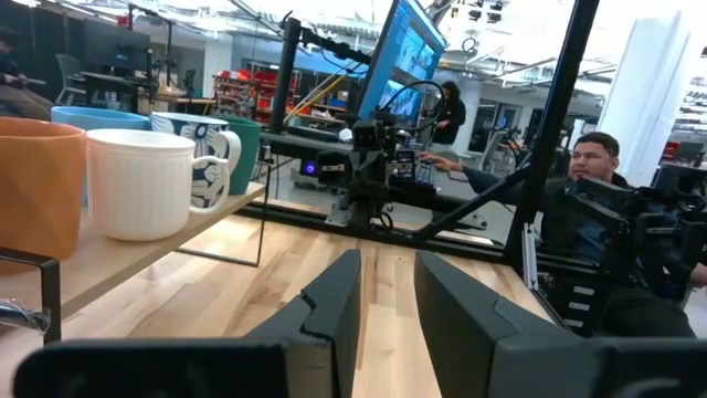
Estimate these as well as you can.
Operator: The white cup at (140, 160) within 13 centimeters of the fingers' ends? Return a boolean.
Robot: false
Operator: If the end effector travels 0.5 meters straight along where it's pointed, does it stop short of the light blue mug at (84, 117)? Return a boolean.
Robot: false
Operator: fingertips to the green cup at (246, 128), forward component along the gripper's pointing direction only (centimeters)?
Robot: About 39.0 centimeters along the axis.
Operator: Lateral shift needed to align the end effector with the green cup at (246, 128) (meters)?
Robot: Around 0.160 meters to the left.
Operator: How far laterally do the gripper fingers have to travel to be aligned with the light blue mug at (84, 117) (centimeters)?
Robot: From here, 27.6 centimeters to the left.
